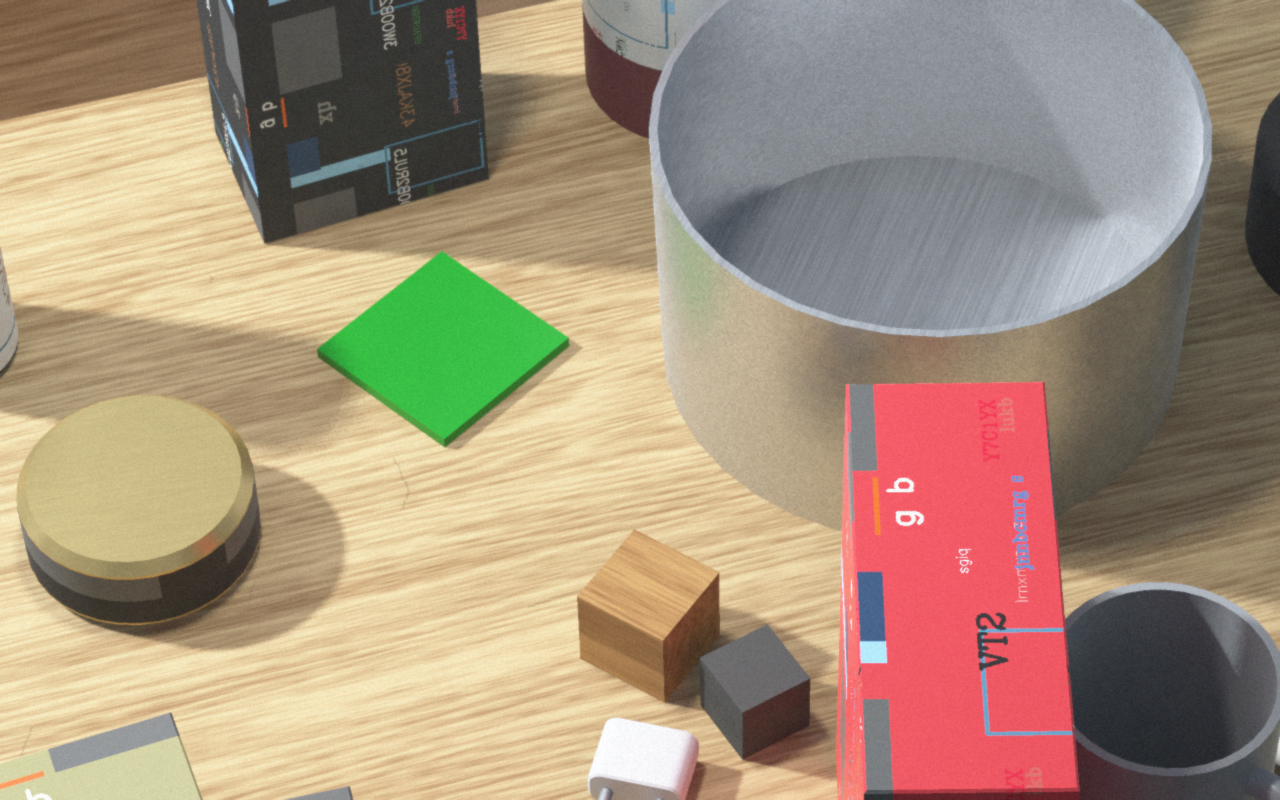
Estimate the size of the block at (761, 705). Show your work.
Real span ≈ 3.9 cm
Endpoints: (730, 642), (779, 740)
Span in the image = √((779 − 730)² + (740 − 642)²) = 110 px
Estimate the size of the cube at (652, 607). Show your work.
Real span ≈ 5.0 cm
Endpoints: (616, 677), (681, 553)
Span in the image = √((681 − 616)² + (677 − 553)²) = 140 px
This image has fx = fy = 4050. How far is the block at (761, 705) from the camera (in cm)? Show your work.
Distance from the camera = focal length × real span ÷ span in the image = 4050 × 3.9 ÷ 110 = 143.6 cm
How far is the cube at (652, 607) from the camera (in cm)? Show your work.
Distance from the camera = focal length × real span ÷ span in the image = 4050 × 5.0 ÷ 140 = 144.6 cm
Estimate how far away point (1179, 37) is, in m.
1.63
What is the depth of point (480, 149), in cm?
157.4
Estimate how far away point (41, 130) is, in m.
1.61
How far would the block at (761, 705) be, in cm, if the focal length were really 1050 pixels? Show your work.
Distance from the camera = focal length × real span ÷ span in the image = 1050 × 3.9 ÷ 110 = 37.2 cm
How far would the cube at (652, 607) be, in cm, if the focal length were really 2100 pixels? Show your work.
Distance from the camera = focal length × real span ÷ span in the image = 2100 × 5.0 ÷ 140 = 75.0 cm
